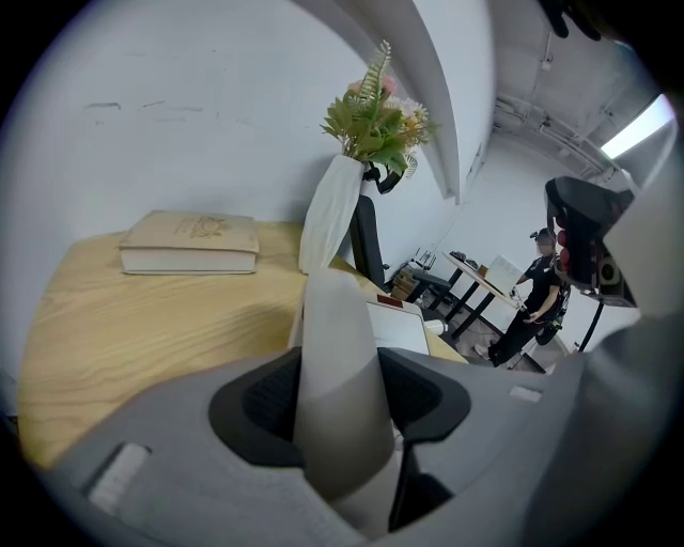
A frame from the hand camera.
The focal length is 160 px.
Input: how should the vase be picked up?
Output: grip it gently around the body and keep it upright
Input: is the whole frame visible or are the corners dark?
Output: the corners are dark, since the wide fisheye lens leaves a black border around the view.
Input: I'd like the distance from the camera to the point at x=340, y=374.
Output: ~9.0 centimetres
Input: Please tell me the depth of the surface at x=286, y=310 as seen from the camera.
Output: ~22.0 centimetres
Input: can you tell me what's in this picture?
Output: a gripper is in front of a wooden table with a thick book and a white vase of flowers, and a person in black stands in the room behind.
